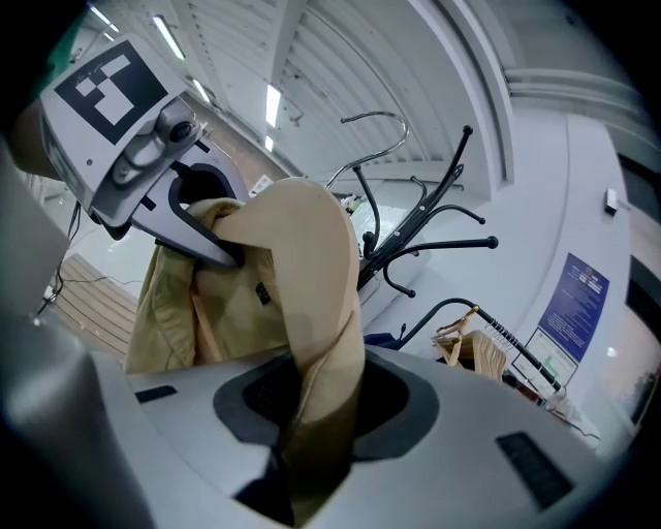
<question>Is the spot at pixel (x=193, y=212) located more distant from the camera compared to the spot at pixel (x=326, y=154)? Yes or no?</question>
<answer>no</answer>
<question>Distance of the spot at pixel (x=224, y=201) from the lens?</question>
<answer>0.108 metres</answer>
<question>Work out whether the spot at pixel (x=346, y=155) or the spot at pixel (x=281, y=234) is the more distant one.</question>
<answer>the spot at pixel (x=346, y=155)</answer>
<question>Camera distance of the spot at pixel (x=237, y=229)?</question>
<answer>0.112 metres</answer>
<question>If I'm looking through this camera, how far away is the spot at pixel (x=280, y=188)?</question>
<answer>0.099 metres</answer>
